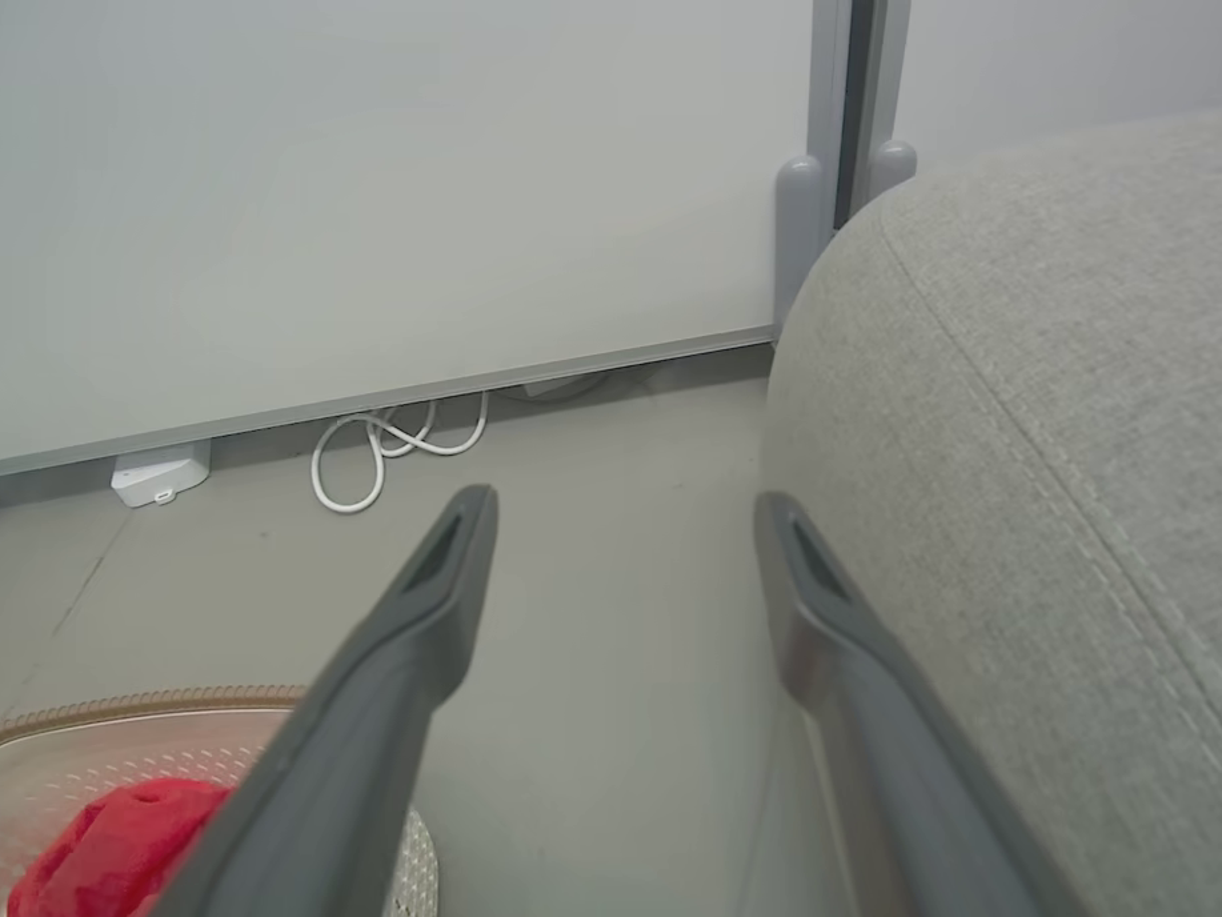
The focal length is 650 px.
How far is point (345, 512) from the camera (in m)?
0.66
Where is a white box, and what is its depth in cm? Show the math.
Position in the image: (161, 473)
Edge pixels: (110, 484), (207, 467)
Apparent size = √((207 - 110)² + (484 - 467)²) = 98 px
True size ≈ 10.0 cm
Distance = focal length · true size / apparent size = 650 · 10.0 / 98 = 66.3 cm
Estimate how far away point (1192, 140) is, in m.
0.23
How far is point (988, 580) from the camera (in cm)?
16.3
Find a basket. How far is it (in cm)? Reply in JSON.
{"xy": [223, 705], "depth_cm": 35.1}
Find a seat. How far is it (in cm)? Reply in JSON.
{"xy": [1182, 468], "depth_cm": 14.1}
